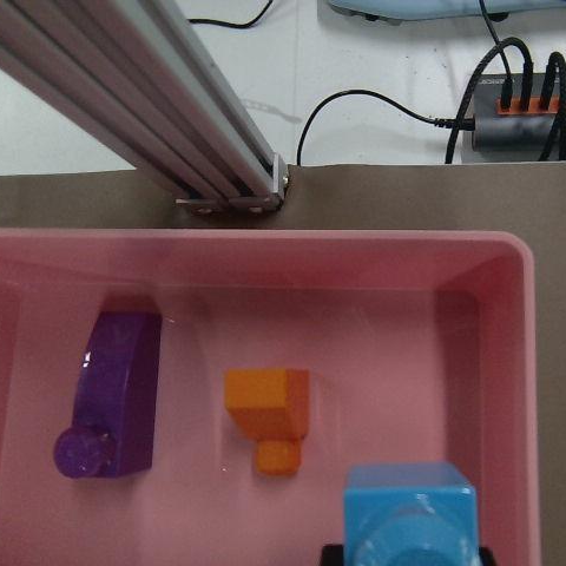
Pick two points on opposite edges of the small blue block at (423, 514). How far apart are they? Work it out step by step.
Real span ≈ 3.6 cm
Edges: (344, 514), (476, 514)
Span in pixels = 476 − 344 = 132 px
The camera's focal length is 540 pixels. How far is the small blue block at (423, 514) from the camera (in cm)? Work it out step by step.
Distance = focal length × real span ÷ span in pixels = 540 × 3.6 ÷ 132 = 14.7 cm
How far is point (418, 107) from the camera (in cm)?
47.2
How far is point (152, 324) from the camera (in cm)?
33.8
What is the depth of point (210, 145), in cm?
26.0
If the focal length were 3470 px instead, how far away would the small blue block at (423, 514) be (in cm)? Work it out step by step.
Distance = focal length × real span ÷ span in pixels = 3470 × 3.6 ÷ 132 = 94.6 cm
